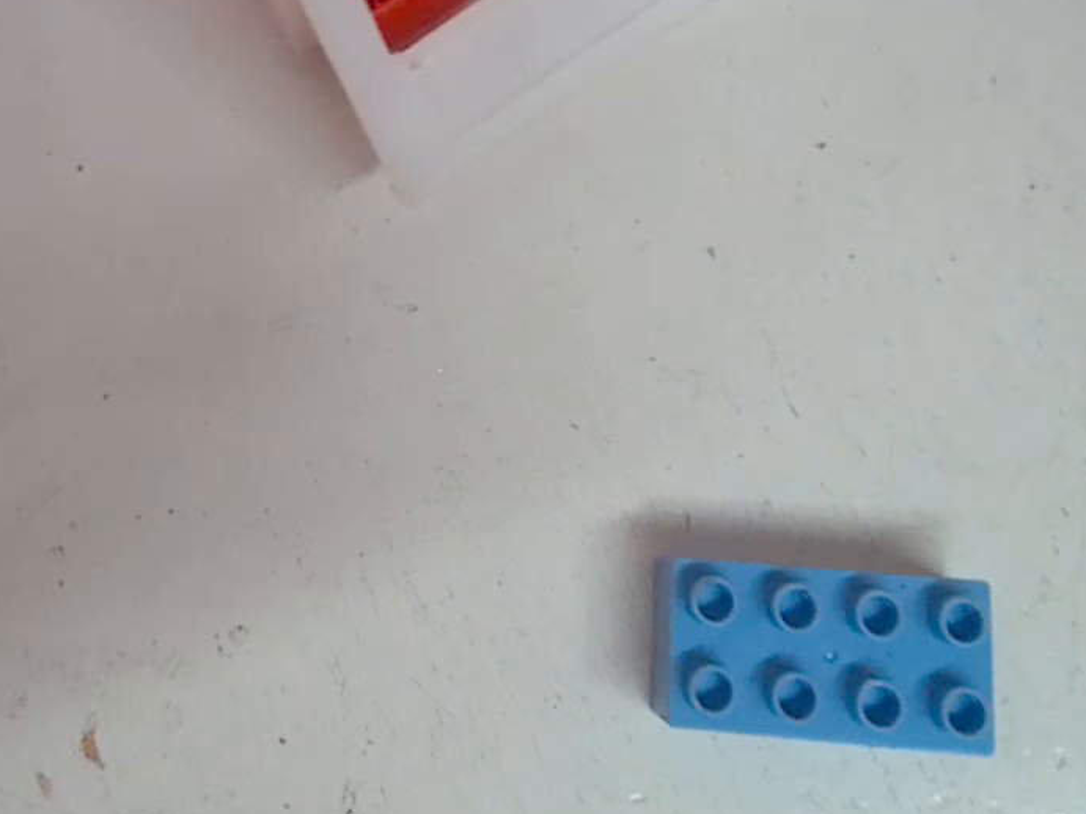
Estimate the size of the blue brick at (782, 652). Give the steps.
Physical size ≈ 6.5 cm
Endpoints: (661, 642), (993, 670)
Size in pixels = √((993 - 661)² + (670 - 642)²) = 333 px
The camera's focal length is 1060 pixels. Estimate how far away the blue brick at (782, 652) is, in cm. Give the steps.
Depth = focal length × physical size / size in pixels = 1060 × 6.5 / 333 = 20.7 cm
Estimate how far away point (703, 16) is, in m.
0.258
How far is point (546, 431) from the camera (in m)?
0.243
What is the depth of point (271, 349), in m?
0.250
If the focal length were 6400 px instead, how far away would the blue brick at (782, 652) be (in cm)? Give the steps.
Depth = focal length × physical size / size in pixels = 6400 × 6.5 / 333 = 124.9 cm
